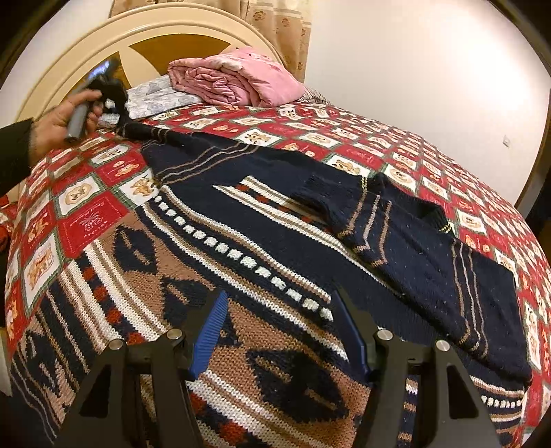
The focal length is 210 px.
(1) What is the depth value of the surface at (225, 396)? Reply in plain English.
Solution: Seen from the camera, the surface at (225, 396) lies at a depth of 8.7 centimeters.
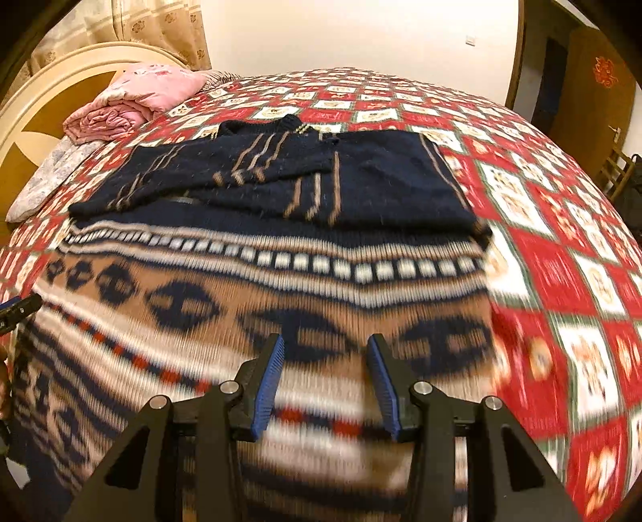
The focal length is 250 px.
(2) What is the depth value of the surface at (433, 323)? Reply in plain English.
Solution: Seen from the camera, the surface at (433, 323) lies at a depth of 12.4 centimeters.
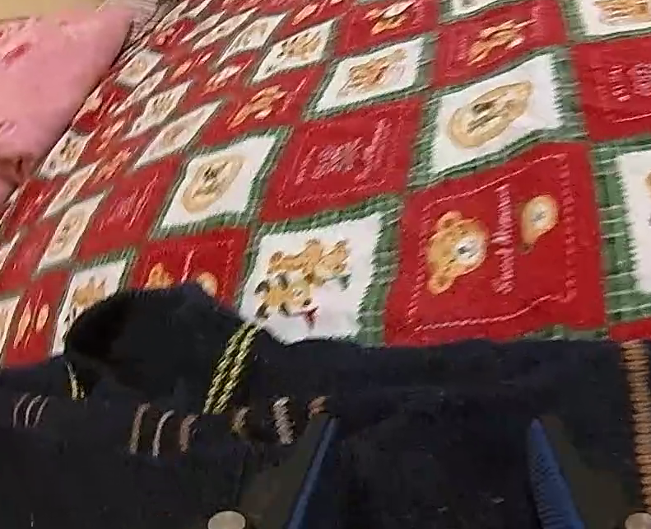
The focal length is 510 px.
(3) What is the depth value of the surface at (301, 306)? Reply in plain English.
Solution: Seen from the camera, the surface at (301, 306) lies at a depth of 24.5 centimeters.
